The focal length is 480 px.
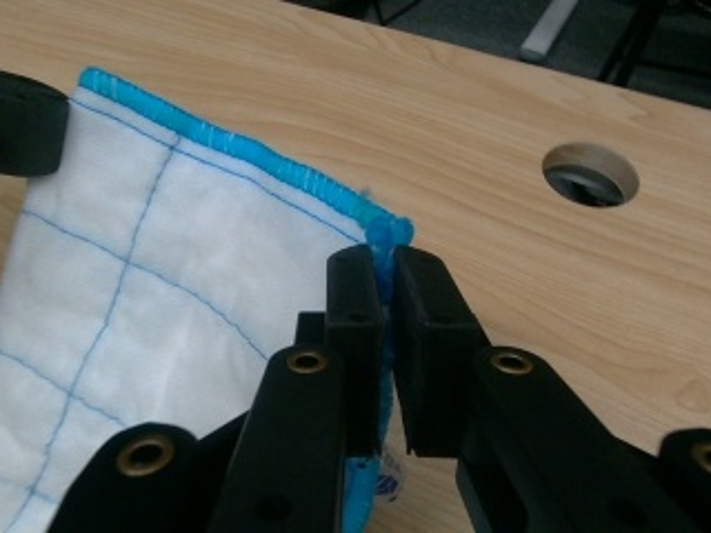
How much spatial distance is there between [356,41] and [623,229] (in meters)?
0.219

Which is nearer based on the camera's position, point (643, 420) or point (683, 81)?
point (643, 420)

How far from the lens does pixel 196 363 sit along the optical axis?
12.8cm

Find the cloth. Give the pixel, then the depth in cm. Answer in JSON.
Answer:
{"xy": [138, 309], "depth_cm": 13.6}

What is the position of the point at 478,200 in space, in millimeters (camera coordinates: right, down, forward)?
(64, -34, 257)

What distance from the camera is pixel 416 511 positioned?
172 millimetres

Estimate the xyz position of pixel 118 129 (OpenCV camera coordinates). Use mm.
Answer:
(-64, -37, 127)

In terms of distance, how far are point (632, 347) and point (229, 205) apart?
0.179m

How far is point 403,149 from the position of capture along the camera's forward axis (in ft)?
0.916

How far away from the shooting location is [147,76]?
32.3 cm

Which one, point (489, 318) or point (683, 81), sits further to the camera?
point (683, 81)

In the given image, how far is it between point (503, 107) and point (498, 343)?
0.162 meters

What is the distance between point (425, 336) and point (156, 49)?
1.152 ft

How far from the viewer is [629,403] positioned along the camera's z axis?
0.195 metres

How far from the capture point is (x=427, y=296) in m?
0.083

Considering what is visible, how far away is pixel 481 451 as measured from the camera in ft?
0.236

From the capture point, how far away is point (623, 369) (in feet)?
0.668

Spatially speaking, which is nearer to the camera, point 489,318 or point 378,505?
point 378,505
